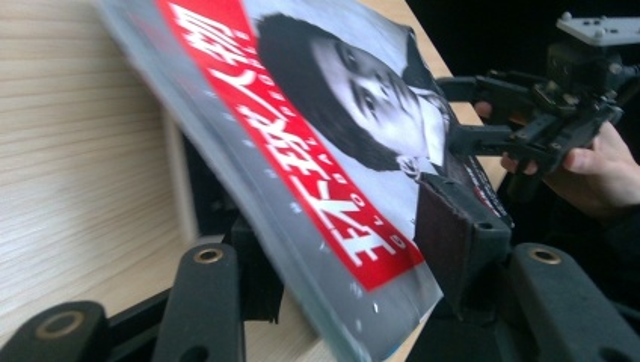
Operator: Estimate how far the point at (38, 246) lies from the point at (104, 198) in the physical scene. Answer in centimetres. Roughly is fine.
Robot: Best guess: 3 cm.
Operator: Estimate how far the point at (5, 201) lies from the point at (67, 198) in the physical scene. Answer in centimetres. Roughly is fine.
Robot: Best guess: 2 cm.
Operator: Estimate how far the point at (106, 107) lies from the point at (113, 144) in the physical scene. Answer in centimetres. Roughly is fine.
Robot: Best guess: 2 cm.
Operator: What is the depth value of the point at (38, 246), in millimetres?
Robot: 120 mm, roughly.
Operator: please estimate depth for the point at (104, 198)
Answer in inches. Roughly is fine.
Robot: 6 in or so.
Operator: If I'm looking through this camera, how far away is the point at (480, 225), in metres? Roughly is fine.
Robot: Somewhere near 0.07 m.
